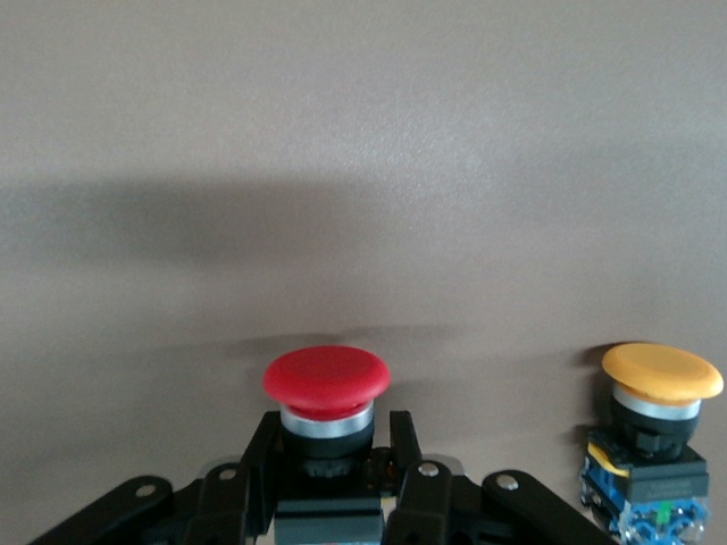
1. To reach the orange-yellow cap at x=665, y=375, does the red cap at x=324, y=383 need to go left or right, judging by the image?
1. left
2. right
2. right
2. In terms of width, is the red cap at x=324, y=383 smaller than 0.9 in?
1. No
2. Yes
1. No
